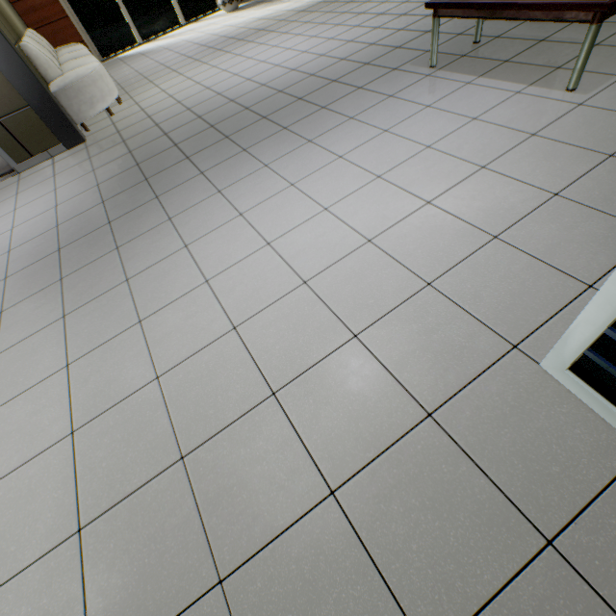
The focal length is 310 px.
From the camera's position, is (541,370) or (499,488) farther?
(541,370)

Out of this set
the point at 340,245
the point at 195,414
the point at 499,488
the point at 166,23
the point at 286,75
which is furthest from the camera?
the point at 166,23

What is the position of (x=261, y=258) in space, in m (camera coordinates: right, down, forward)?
(-0.32, -0.34, 2.12)

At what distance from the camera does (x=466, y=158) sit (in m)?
2.24

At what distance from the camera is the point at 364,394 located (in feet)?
4.58

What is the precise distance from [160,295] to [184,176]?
163 centimetres

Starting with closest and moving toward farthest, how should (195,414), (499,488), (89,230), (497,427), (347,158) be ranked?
(499,488) < (497,427) < (195,414) < (347,158) < (89,230)

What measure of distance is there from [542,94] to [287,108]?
8.10 feet

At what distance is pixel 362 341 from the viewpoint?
156 centimetres

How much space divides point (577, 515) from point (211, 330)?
5.77 ft

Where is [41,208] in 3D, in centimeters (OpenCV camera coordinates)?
(-304, -114, 351)

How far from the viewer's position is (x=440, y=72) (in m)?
3.19

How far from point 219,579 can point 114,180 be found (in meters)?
3.90

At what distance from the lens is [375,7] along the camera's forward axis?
5316 millimetres

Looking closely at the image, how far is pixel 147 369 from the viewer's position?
1.77 metres

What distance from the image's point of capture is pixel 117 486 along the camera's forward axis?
141cm

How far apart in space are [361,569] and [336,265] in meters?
1.44

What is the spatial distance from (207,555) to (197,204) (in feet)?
8.25

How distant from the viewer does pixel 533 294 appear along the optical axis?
149 centimetres

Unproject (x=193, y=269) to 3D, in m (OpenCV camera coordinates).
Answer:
(-0.82, -0.27, 2.21)

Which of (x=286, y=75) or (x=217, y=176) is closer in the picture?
(x=217, y=176)

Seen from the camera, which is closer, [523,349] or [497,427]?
[497,427]

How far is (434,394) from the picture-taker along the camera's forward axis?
4.35 feet
